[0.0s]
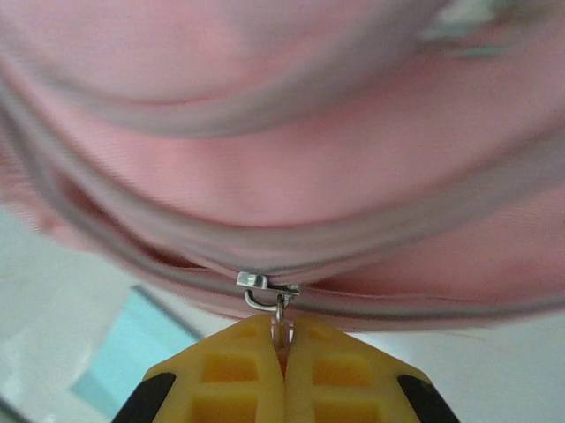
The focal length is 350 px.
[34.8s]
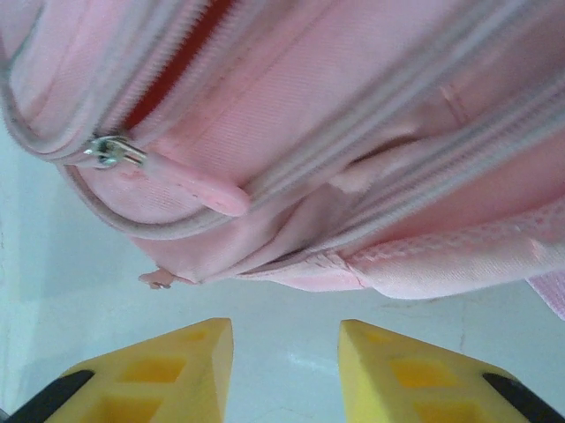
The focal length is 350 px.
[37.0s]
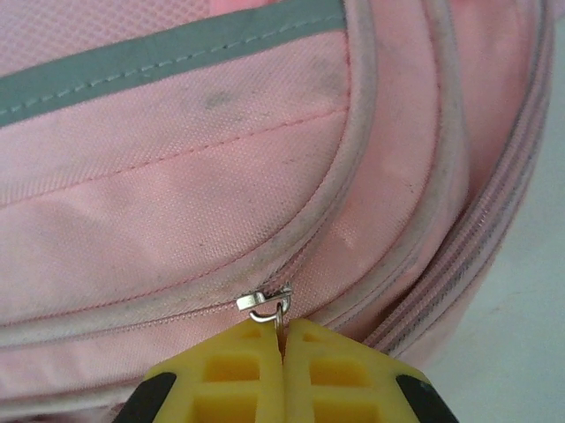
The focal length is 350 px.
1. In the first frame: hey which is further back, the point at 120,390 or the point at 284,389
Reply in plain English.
Of the point at 120,390 and the point at 284,389, the camera is farther from the point at 120,390.
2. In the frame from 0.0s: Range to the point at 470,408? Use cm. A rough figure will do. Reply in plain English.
The estimated depth of the point at 470,408 from the camera is 15 centimeters.
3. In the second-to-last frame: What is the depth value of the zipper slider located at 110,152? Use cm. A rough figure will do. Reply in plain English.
The depth of the zipper slider located at 110,152 is 10 centimeters.
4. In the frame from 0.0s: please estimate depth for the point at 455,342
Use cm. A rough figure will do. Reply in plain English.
From the look of it, the point at 455,342 is 14 centimeters from the camera.
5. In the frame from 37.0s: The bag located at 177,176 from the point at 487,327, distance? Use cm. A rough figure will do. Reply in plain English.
The straight-line distance between the bag located at 177,176 and the point at 487,327 is 16 centimeters.
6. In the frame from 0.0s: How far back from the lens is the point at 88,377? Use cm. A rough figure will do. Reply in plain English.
The point at 88,377 sits 22 centimeters from the camera.
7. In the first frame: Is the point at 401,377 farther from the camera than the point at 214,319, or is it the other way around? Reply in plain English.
Checking the point at 401,377 against the point at 214,319, the farther from the camera turns out to be the point at 214,319.
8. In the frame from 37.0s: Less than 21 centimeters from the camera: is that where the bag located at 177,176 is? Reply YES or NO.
YES
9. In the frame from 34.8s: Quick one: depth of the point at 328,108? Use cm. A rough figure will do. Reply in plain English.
The estimated depth of the point at 328,108 from the camera is 9 centimeters.
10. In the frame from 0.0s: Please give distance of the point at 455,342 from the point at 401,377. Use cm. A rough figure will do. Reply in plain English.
The 3D distance between the point at 455,342 and the point at 401,377 comes to 10 centimeters.
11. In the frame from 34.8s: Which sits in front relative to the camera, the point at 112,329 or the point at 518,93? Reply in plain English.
In the depth comparison of the point at 112,329 and the point at 518,93, the closer one is the point at 518,93.
